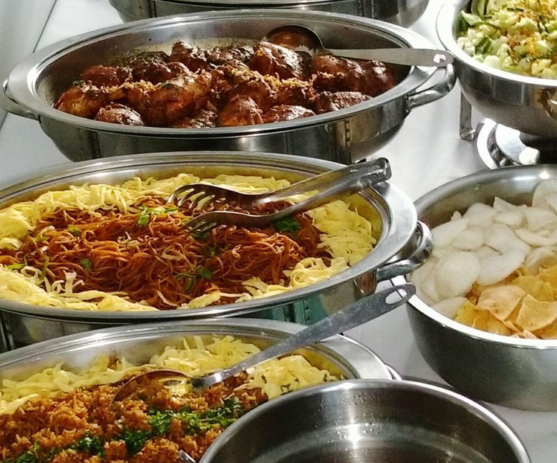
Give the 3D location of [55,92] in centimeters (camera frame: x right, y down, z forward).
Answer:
(-42, -26, 207)

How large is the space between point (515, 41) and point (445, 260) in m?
0.62

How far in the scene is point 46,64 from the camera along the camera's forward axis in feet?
6.67

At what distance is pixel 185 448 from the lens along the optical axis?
45.8 inches

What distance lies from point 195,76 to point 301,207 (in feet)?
1.65

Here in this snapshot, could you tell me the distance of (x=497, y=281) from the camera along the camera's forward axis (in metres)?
1.51

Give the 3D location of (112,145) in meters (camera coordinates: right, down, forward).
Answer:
(-0.27, -0.14, 1.77)

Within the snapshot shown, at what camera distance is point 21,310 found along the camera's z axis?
1303mm

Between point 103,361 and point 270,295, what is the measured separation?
0.22 metres

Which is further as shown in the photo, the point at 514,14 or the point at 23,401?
the point at 514,14

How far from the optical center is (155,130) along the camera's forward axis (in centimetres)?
174

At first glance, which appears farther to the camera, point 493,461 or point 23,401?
point 23,401

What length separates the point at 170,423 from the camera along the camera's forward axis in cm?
119

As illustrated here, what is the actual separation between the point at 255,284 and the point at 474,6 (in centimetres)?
97

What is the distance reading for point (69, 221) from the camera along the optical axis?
63.1 inches

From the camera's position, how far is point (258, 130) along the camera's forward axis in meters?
1.70

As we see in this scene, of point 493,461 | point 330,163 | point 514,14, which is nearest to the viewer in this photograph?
point 493,461

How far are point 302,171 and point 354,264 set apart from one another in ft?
0.99

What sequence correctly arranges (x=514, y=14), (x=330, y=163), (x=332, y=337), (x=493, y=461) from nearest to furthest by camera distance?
(x=493, y=461)
(x=332, y=337)
(x=330, y=163)
(x=514, y=14)

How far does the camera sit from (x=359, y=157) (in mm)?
1789

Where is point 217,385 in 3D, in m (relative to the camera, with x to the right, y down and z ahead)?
(-0.07, 0.18, 1.25)

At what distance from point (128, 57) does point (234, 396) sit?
3.59ft

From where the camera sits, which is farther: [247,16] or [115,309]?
[247,16]
